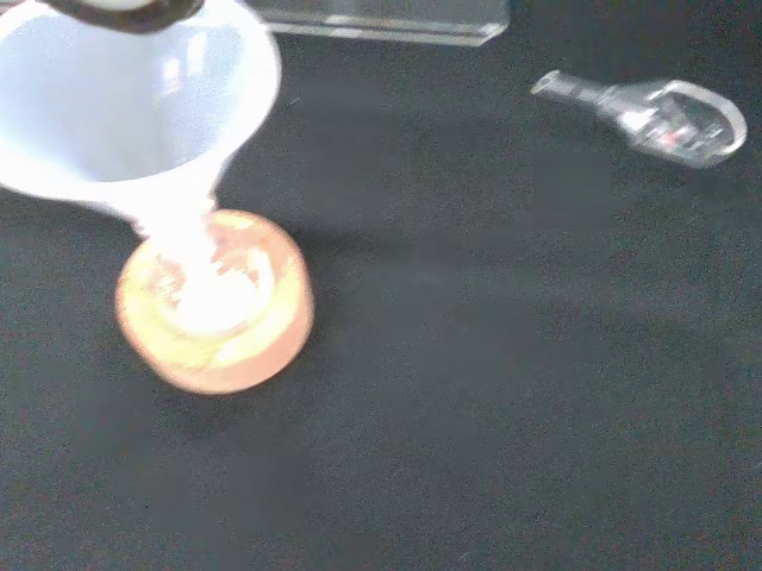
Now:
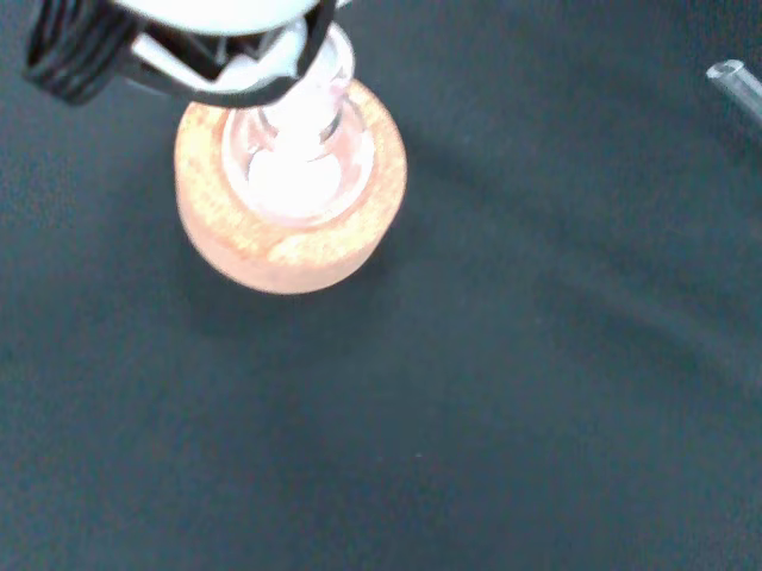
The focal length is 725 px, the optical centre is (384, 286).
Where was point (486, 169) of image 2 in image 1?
[380, 233]
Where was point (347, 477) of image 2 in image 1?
[342, 513]
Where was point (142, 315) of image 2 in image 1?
[144, 446]
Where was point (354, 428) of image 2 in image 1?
[336, 473]
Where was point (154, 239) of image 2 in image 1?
[137, 386]
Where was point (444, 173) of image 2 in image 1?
[348, 248]
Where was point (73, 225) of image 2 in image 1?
[74, 399]
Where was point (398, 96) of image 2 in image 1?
[293, 207]
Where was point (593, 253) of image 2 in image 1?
[491, 263]
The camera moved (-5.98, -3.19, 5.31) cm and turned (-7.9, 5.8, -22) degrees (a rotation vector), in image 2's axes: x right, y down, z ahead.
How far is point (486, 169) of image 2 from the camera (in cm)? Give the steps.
Match in image 1: (380, 233)
Lens distortion: small
Without the rotation = (380, 233) rotated by (7.9, -5.8, 22) degrees = (347, 121)
Shift in x = 347 - 486 = -139 px
Pixels from centre = 347 - 384 = -37 px
Depth = (focal length * move right - pixels from centre * move ahead) / shift = (725 * (-5.98) - (-37) * 5.31) / (-139) = (-4335.5 - (-196.47)) / (-139) = -4139.03 / (-139) = 29.8 cm
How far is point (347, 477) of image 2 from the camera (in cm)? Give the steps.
Match in image 1: (342, 513)
Lens distortion: small
Without the rotation = (342, 513) rotated by (7.9, -5.8, 22) degrees = (209, 367)
Shift in x = 209 - 347 = -138 px
Pixels from centre = 209 - 384 = -175 px
Depth = (focal length * move right - pixels from centre * move ahead) / shift = (725 * (-5.98) - (-175) * 5.31) / (-138) = (-4335.5 - (-929.25)) / (-138) = -3406.25 / (-138) = 24.7 cm
